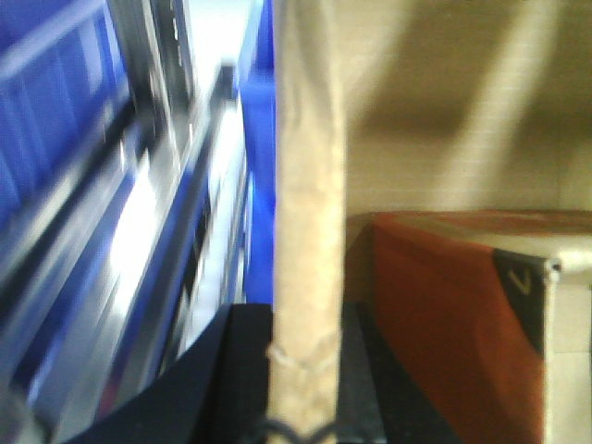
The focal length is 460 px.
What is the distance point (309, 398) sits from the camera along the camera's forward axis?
0.218 ft

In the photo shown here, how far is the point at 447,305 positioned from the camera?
0.171 m

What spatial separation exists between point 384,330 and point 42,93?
51.8 centimetres

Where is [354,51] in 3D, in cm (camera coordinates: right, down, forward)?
(4.0, -8.6, 26.3)

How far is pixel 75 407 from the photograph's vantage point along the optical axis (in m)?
0.357

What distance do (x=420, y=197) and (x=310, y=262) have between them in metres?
0.206

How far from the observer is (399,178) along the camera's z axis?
10.40 inches

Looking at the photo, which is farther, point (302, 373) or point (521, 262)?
point (521, 262)

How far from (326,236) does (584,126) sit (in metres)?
0.265

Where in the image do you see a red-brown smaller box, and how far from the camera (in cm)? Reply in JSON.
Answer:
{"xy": [444, 324], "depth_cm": 17.5}

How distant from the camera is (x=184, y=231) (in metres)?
0.557

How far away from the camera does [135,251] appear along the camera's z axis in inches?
19.82

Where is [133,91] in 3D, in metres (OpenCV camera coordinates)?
(-0.252, -0.183, 0.760)

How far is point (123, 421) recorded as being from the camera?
2.69 inches

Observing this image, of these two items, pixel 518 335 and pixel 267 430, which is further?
pixel 518 335

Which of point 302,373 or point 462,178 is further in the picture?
point 462,178

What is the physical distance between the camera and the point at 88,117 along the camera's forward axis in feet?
2.240

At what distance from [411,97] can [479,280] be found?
14.4 centimetres
